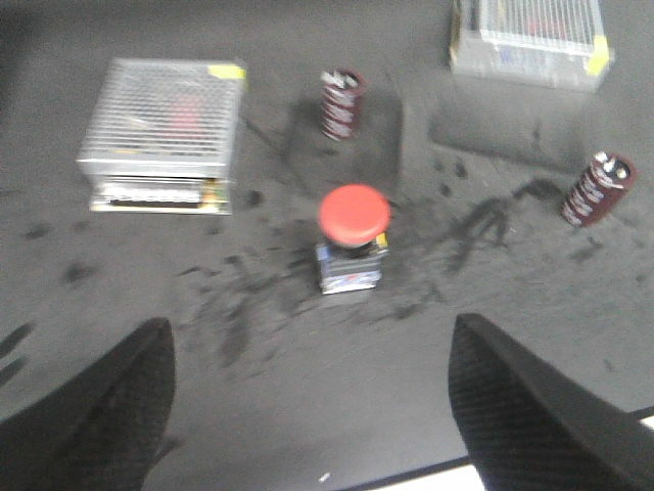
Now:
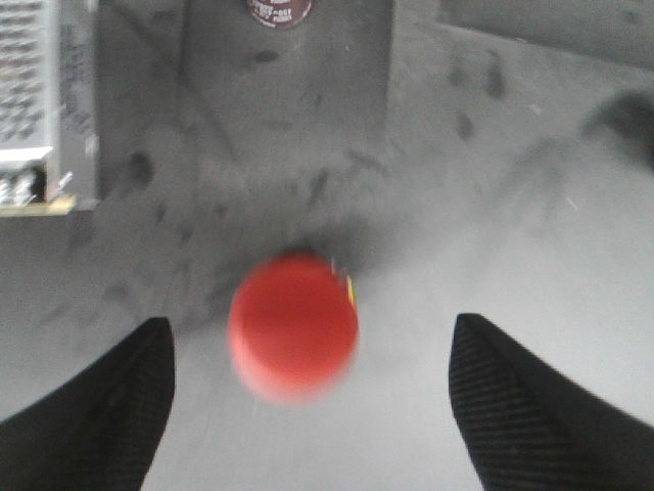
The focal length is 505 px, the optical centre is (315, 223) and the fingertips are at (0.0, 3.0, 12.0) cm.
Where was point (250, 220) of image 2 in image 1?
[317, 228]
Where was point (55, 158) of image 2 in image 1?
[224, 170]
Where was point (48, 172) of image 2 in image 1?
[219, 178]
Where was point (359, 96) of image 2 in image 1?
[383, 172]
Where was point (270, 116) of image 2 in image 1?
[332, 178]
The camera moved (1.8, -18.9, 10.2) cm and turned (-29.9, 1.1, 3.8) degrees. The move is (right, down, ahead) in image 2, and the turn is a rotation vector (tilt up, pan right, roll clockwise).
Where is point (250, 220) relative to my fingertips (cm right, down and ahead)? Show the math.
Same point in image 1: (317, 228)
Lens distortion: small
Without the rotation = (317, 228) rotated by (29.9, -1.1, -3.8) degrees = (297, -60)
Shift in y = -60 − 220 = -280 px
Pixels from centre = -60 − 223 = -283 px
Depth = (focal length × move down − pixels from centre × move ahead) ÷ shift = (505 × (-18.9) − (-283) × 10.2) ÷ (-280) = (-9544.5 − (-2886.6)) ÷ (-280) = -6657.9 ÷ (-280) = 23.8 cm
Right of the camera = (x − centre x) × depth ÷ focal length = (250 − 315) × 23.8 ÷ 505 = -3.1 cm
Down from the camera = (y − centre y) × depth ÷ focal length = (220 − 223) × 23.8 ÷ 505 = -0.1 cm
From the fingertips = (right, down, depth) − fingertips = (-3.1, -0.1, 23.8) − (0.0, 3.0, 12.0) = (-3.1, -3.1, 11.8) cm
Is that point where the fingertips would close? no
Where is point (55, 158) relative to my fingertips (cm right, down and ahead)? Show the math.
Same point in image 1: (224, 170)
Lens distortion: small
Without the rotation = (224, 170) rotated by (29.9, -1.1, -3.8) degrees = (178, -134)
Shift in y = -134 − 158 = -292 px
Pixels from centre = -134 − 223 = -357 px
Depth = (focal length × move down − pixels from centre × move ahead) ÷ shift = (505 × (-18.9) − (-357) × 10.2) ÷ (-292) = (-9544.5 − (-3641.4)) ÷ (-292) = -5903.1 ÷ (-292) = 20.2 cm
Right of the camera = (x − centre x) × depth ÷ focal length = (55 − 315) × 20.2 ÷ 505 = -10.4 cm
Down from the camera = (y − centre y) × depth ÷ focal length = (158 − 223) × 20.2 ÷ 505 = -2.6 cm
From the fingertips = (right, down, depth) − fingertips = (-10.4, -2.6, 20.2) − (0.0, 3.0, 12.0) = (-10.4, -5.6, 8.2) cm
Is that point where the fingertips would close? no
